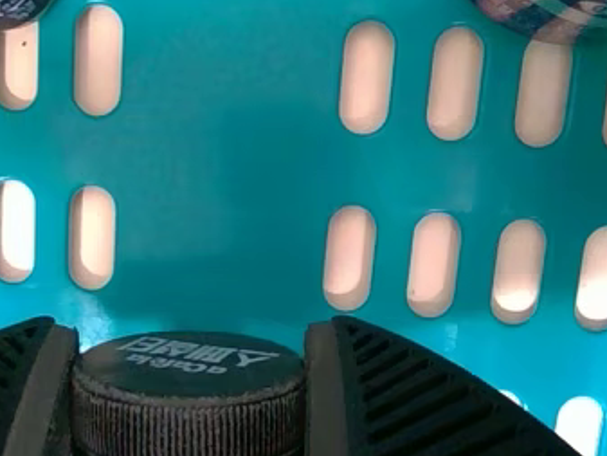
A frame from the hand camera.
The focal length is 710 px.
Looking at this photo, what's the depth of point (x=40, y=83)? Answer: 14.4 cm.
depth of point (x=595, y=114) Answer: 14.8 cm.
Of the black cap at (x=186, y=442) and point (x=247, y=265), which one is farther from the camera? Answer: Point (x=247, y=265).
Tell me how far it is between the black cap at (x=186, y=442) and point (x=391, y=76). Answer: 8.5 cm.
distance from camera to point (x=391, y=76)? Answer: 14.6 cm.
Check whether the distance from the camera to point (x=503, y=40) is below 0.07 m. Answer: No.
